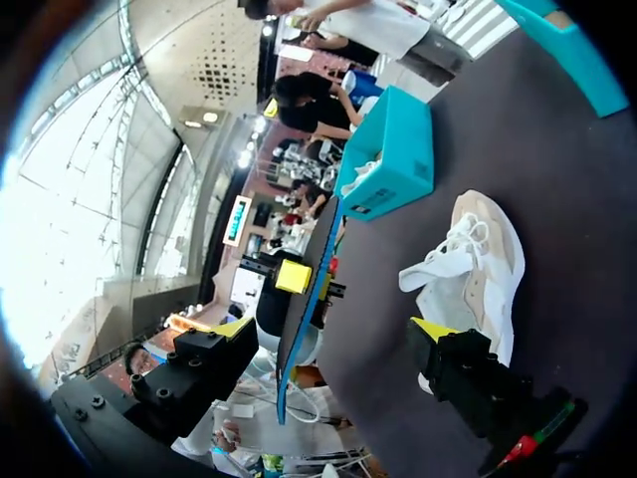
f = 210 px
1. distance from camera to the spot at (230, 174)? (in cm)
Around 630.2 cm
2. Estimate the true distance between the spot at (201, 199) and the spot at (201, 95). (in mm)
Around 3493 mm
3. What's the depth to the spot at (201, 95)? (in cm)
Around 420.7 cm
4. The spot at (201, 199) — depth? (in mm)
Around 5844 mm
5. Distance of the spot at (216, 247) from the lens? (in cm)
Around 663.9 cm
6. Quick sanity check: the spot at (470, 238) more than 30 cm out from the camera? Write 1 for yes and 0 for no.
0
